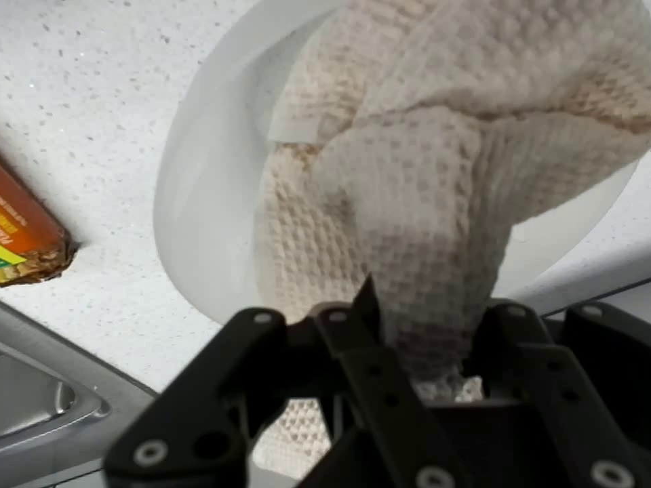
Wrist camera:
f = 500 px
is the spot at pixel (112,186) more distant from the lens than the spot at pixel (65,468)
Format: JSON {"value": false}
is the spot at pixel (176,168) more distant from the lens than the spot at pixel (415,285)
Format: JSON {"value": true}
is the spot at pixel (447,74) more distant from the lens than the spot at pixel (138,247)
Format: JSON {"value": false}
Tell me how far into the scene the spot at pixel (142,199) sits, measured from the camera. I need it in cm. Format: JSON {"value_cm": 26.1}
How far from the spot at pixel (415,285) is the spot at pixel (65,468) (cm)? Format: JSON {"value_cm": 55.9}
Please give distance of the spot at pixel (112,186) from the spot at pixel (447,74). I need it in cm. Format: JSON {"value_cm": 19.1}
